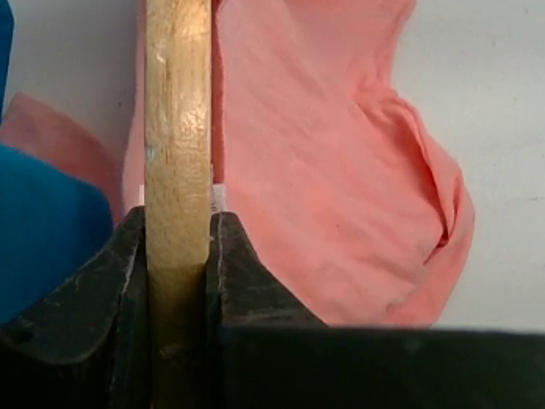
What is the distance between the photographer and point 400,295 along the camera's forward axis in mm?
408

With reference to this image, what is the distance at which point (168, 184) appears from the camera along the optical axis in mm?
103

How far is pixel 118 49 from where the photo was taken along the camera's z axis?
411mm

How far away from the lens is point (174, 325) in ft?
0.350

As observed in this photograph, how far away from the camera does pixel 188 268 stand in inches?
4.17

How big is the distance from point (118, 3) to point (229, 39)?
0.126 m

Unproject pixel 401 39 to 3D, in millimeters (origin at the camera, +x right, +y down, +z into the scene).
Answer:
(100, -129, 483)

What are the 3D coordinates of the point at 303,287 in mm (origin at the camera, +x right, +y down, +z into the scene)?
(17, 47, 360)

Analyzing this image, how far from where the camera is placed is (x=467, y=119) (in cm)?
49.3

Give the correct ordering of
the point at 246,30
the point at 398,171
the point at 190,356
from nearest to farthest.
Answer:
1. the point at 190,356
2. the point at 246,30
3. the point at 398,171

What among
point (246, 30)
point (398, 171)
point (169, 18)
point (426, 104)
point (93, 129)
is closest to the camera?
point (169, 18)

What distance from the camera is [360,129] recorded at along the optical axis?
430 millimetres

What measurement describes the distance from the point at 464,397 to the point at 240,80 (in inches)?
12.55

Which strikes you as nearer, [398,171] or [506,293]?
[398,171]

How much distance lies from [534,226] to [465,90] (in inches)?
4.65

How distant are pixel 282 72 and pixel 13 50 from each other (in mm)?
180

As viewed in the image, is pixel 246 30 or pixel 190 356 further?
pixel 246 30

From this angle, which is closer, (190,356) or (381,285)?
(190,356)

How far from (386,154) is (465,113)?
10.0 cm

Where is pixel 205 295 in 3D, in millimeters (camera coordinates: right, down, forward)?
(-10, 13, 93)

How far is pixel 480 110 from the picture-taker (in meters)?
0.498

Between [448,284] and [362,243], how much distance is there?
8.5cm

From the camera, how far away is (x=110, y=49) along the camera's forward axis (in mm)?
409
